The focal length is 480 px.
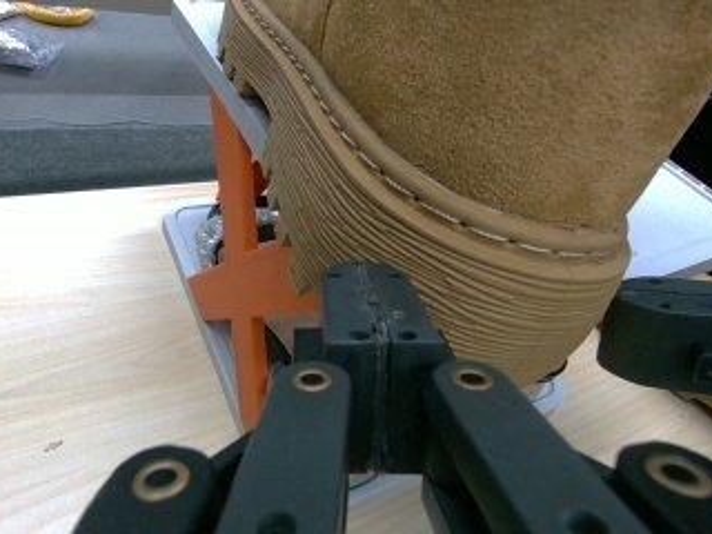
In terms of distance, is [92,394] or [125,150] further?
[125,150]

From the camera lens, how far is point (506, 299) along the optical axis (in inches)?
4.89

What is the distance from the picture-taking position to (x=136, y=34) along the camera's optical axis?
1874mm

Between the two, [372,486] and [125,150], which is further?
[125,150]

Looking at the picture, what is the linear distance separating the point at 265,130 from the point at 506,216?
0.110m

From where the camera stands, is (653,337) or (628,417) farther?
(628,417)

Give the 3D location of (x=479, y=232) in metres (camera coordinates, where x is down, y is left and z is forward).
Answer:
(-0.009, -0.030, 0.122)

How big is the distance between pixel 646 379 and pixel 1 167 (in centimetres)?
146.4

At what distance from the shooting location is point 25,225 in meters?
0.332

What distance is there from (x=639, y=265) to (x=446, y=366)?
165mm

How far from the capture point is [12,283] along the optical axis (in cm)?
29.8

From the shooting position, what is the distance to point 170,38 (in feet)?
6.330

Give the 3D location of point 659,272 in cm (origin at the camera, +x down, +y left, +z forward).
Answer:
(0.2, -12.3, 20.4)

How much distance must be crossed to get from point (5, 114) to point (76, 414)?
1.456 metres

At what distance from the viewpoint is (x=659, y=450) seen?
0.058 m

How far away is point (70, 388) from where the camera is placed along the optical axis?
26.6 centimetres

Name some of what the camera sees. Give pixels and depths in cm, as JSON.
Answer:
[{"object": "ribbed sole", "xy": [430, 256], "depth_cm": 12.6}]

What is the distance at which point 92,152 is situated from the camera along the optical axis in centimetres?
131.7
